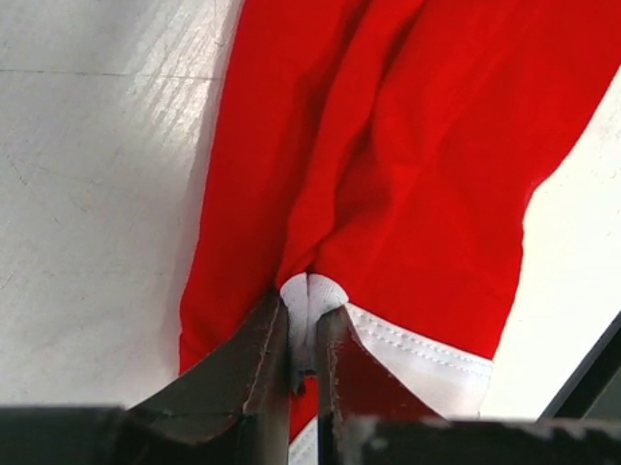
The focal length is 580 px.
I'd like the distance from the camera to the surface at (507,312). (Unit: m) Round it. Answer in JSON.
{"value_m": 0.18}

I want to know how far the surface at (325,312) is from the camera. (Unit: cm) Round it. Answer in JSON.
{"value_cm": 13}

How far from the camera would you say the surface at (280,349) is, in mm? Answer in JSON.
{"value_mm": 108}

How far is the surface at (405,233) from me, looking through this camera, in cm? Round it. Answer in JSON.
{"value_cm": 16}

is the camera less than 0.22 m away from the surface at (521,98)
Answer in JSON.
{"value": true}

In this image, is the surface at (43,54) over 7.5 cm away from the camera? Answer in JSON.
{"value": true}

